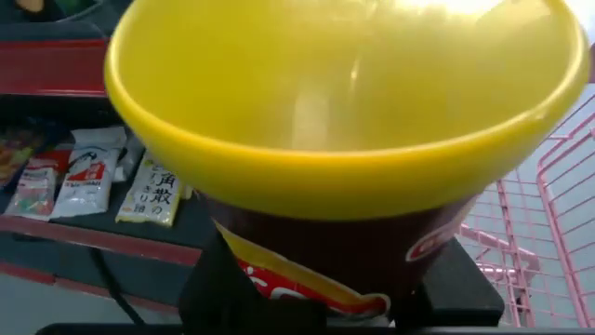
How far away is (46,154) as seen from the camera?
28.60 inches

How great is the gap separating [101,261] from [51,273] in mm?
184

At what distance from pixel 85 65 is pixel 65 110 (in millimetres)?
765

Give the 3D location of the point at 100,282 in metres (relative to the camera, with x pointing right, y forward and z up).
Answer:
(-0.628, 0.978, -0.367)

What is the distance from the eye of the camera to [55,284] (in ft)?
3.404

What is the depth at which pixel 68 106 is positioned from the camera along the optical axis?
794 millimetres

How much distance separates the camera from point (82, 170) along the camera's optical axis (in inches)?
26.57

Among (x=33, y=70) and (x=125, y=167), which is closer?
(x=33, y=70)

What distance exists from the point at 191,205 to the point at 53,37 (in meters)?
0.453

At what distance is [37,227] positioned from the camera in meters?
0.670

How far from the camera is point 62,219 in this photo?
65.5 centimetres

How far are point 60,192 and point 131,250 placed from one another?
22.0cm

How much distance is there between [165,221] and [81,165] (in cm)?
26.9

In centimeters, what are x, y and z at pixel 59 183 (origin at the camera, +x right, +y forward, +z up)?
(-53.7, 68.9, -3.5)

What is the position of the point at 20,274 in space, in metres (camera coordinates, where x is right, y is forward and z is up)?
(-0.986, 1.094, -0.382)

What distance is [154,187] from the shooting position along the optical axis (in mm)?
629

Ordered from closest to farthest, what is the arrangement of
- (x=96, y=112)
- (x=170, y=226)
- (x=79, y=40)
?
(x=79, y=40), (x=170, y=226), (x=96, y=112)

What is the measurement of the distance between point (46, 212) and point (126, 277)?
40.1 cm

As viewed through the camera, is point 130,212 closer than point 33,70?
No

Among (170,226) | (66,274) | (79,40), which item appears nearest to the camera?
(79,40)

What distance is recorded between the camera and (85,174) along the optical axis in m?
0.669

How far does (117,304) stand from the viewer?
0.980 metres

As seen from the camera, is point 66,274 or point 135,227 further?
point 66,274
